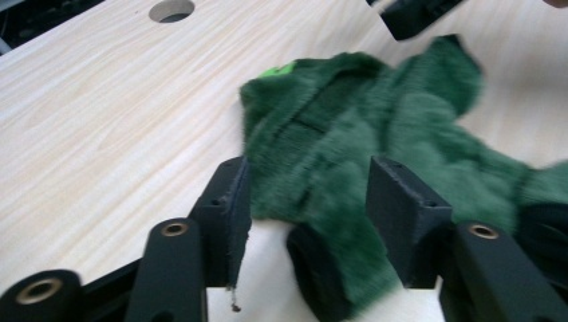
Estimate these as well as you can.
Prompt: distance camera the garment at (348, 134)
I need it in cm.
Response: approx. 16.2 centimeters

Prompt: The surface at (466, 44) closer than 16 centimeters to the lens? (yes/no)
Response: no

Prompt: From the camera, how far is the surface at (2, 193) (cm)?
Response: approx. 19.8 centimeters

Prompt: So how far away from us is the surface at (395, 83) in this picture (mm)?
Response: approx. 182 millimeters

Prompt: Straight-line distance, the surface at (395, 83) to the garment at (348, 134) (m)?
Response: approx. 0.052 meters

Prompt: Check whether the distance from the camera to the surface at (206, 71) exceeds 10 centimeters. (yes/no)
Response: yes

